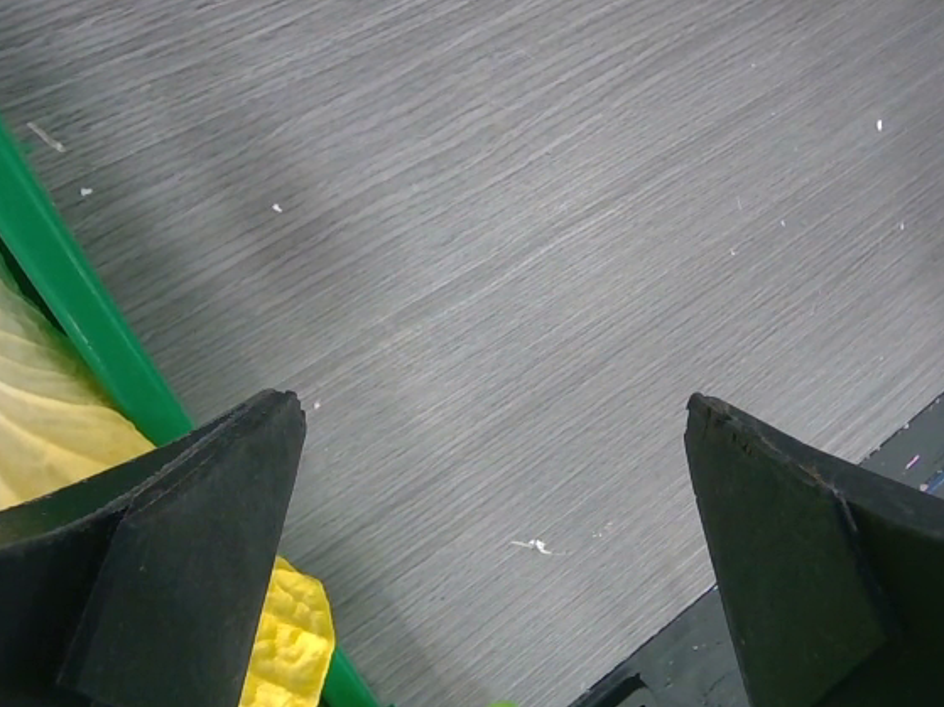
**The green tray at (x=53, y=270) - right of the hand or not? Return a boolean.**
False

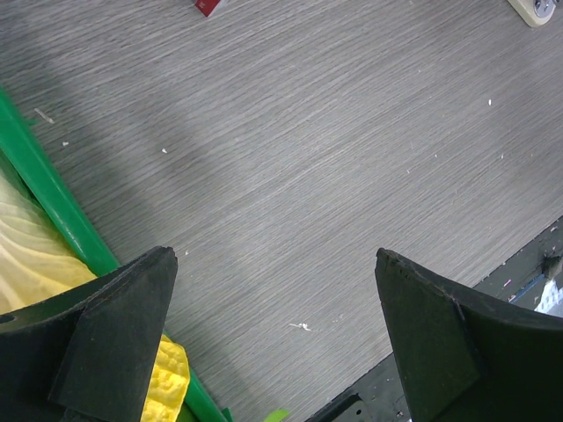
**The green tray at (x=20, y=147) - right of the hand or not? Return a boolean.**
False

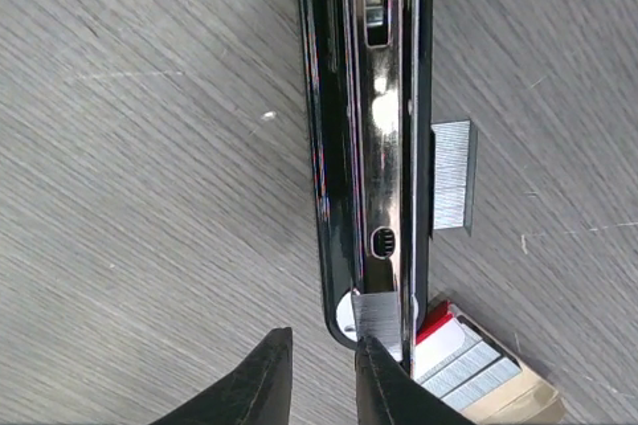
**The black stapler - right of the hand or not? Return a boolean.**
True

